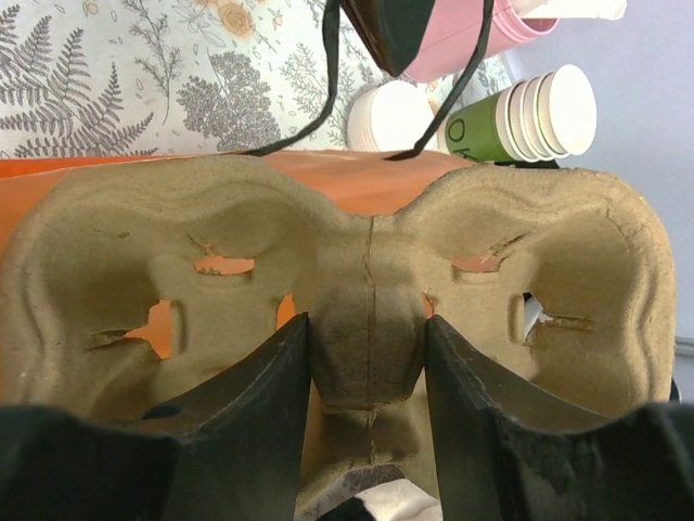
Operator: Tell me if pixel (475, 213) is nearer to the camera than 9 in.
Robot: Yes.
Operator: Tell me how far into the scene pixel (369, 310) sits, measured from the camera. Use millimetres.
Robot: Approximately 131 mm.
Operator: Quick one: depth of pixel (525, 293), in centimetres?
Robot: Around 18.7 cm.
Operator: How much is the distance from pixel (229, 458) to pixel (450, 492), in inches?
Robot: Around 2.1 in, point to point.
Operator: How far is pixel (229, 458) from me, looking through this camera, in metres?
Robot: I'd estimate 0.062 m.
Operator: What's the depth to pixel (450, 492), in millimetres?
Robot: Approximately 93 mm.
